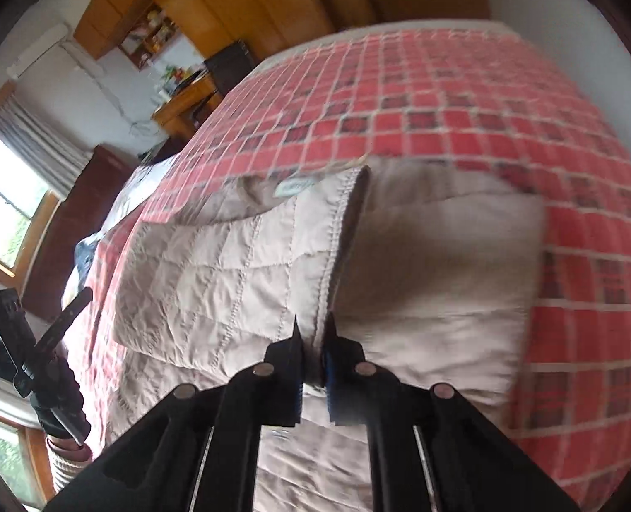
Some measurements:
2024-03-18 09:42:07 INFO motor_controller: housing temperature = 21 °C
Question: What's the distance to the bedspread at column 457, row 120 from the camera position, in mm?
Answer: 259

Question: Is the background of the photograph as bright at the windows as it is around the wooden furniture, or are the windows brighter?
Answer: The windows are noticeably brighter than the wooden furniture.

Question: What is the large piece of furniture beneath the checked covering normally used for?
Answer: It is normally used for sleeping or resting.

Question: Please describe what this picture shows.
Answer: A black two-fingered gripper is positioned at a piece of quilted beige fabric lying on a red checked bed covering, with windows and wooden furniture in the background of the room.

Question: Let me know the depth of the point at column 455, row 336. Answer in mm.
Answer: 138

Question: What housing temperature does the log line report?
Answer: 21 °C

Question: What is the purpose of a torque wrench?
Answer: A torque wrench is used to tighten fasteners to a specified torque.

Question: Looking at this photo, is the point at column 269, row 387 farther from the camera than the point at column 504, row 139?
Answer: no

